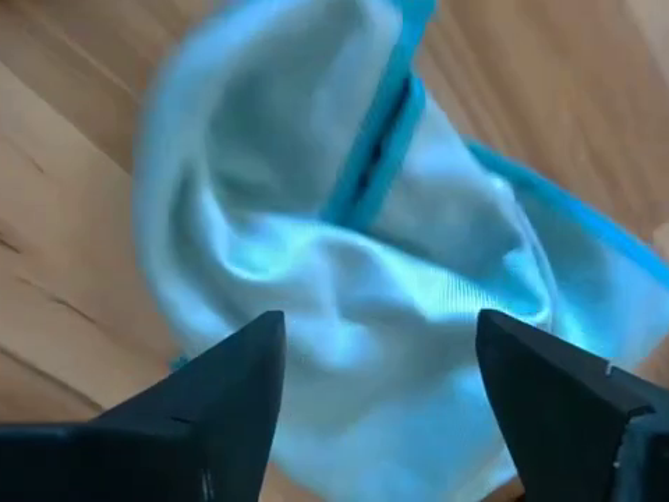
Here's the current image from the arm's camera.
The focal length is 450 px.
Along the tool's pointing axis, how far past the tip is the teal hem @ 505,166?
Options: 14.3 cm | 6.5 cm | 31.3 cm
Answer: 6.5 cm
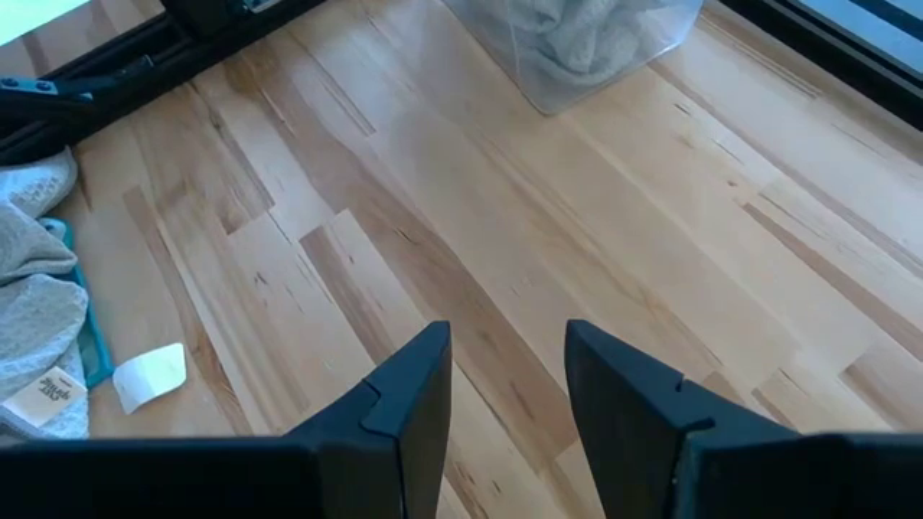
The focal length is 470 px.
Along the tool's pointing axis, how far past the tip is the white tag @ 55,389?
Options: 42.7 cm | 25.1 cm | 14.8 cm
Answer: 14.8 cm
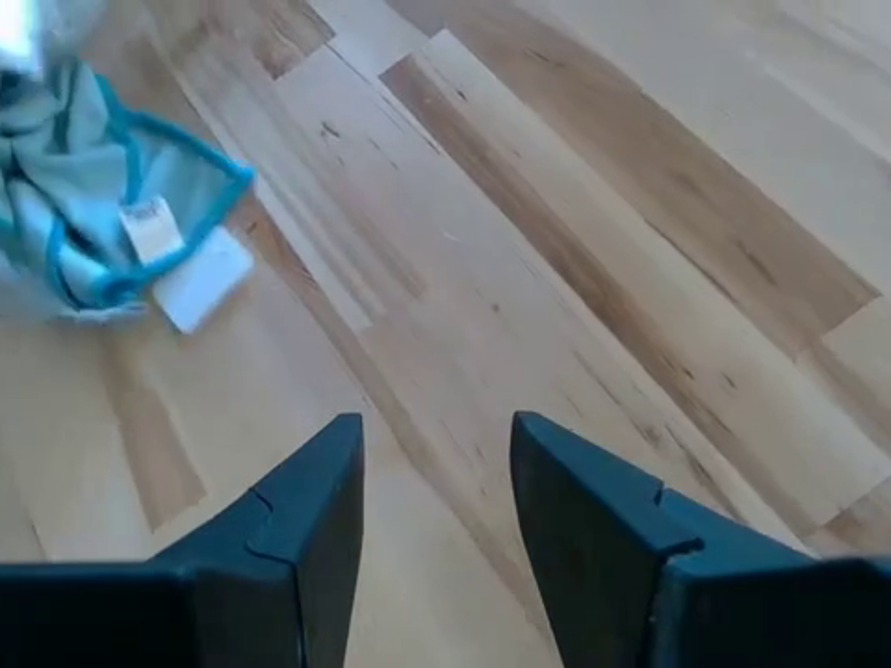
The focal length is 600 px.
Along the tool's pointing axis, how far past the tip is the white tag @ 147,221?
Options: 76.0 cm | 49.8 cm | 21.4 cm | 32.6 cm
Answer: 21.4 cm
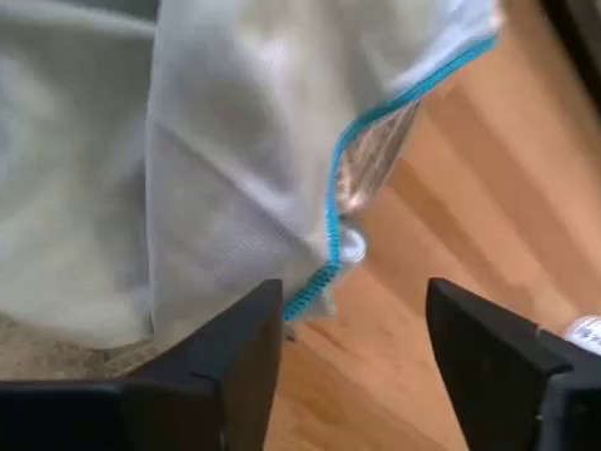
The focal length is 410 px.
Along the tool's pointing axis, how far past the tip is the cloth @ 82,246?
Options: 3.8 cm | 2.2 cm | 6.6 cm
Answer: 3.8 cm
